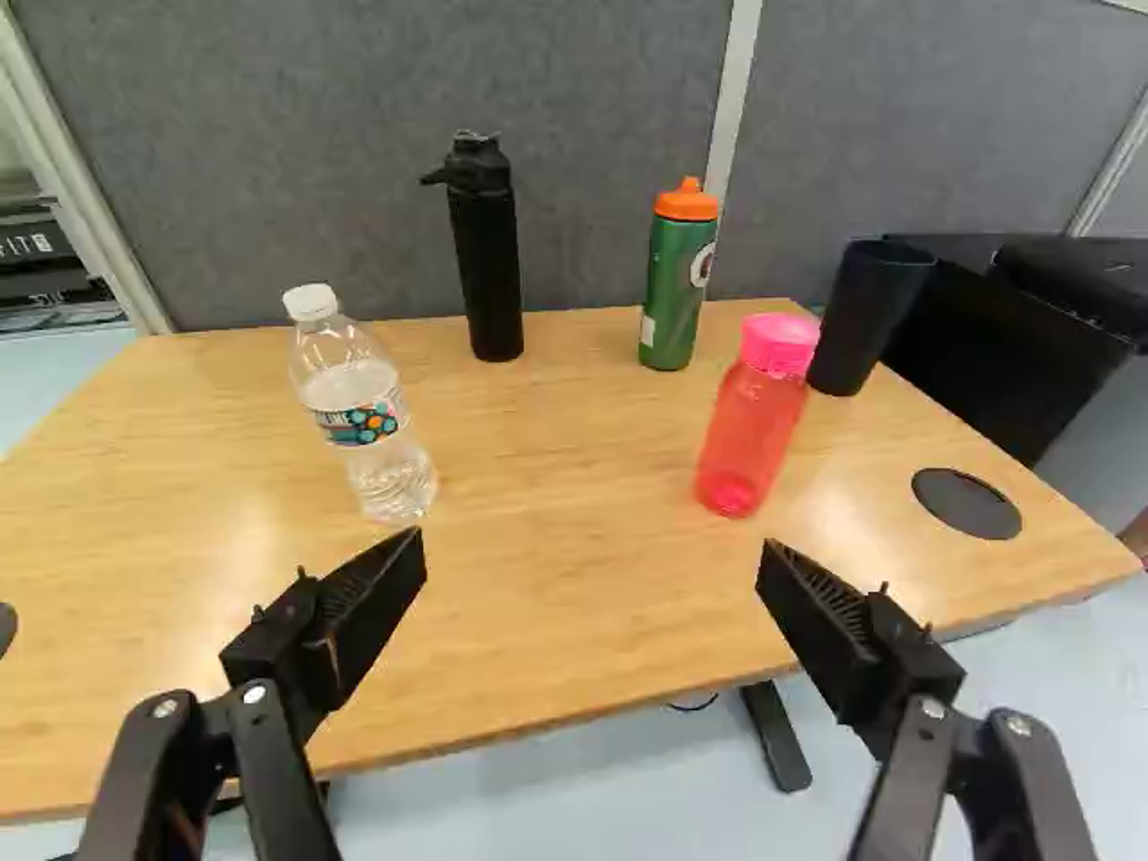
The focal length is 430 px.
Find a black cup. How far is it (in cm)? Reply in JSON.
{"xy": [867, 314], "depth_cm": 47.2}
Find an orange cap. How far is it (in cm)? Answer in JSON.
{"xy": [687, 203], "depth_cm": 45.7}
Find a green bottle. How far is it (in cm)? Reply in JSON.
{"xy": [675, 302], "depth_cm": 51.6}
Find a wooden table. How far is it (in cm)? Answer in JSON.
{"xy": [574, 422], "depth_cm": 49.0}
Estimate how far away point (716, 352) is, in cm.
62.9
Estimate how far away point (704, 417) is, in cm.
50.4
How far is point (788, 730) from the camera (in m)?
0.822
